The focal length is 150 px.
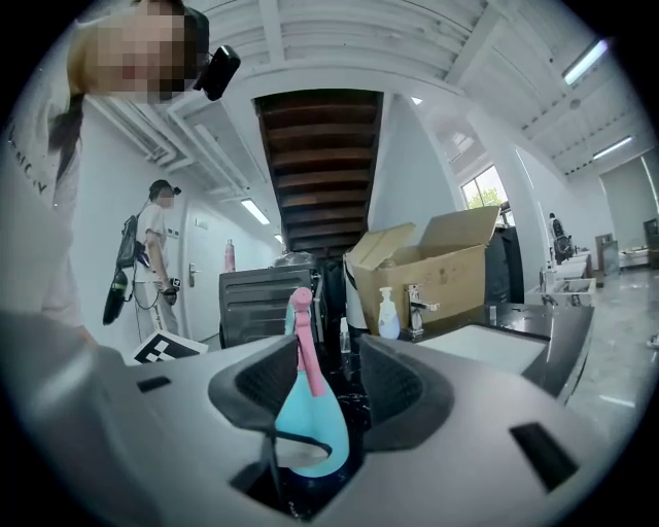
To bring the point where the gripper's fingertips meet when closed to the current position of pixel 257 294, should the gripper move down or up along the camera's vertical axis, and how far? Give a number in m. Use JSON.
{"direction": "down", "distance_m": 0.109}

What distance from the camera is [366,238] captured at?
1.01 m

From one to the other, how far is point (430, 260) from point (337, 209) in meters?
1.78

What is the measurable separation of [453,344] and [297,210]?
2.14m

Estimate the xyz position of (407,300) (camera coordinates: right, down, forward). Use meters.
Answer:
(0.278, 0.136, 0.513)

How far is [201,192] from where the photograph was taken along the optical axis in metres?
1.88

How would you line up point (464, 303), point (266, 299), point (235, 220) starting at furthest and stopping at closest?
point (235, 220)
point (266, 299)
point (464, 303)

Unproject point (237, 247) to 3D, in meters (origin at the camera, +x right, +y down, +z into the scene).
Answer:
(-1.905, -0.300, 2.945)

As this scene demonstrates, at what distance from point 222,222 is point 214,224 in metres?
0.24

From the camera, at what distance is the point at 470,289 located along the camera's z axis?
0.52 m

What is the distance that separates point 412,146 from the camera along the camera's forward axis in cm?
106.9

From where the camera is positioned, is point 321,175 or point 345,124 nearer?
point 345,124

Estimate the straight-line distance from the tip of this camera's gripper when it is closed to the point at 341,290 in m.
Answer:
1.92

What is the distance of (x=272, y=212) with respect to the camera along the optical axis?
3.26 meters

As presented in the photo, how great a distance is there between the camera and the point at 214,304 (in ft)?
6.92

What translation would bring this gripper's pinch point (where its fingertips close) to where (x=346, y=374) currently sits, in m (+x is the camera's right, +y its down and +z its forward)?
(0.046, 0.203, 0.202)

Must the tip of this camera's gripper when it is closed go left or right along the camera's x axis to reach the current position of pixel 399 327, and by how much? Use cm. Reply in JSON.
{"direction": "right", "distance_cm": 22.3}

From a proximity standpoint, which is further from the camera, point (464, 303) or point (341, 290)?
point (341, 290)

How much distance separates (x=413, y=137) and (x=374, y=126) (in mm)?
528

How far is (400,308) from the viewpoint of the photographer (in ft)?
1.72

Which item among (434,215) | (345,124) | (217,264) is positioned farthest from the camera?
(217,264)

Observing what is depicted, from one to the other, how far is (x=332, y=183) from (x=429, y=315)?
175.0cm

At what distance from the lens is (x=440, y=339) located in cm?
39.9

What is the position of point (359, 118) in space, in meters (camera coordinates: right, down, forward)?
(0.321, -1.500, 1.269)

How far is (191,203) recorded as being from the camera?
5.559 ft

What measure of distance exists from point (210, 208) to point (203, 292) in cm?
136.6
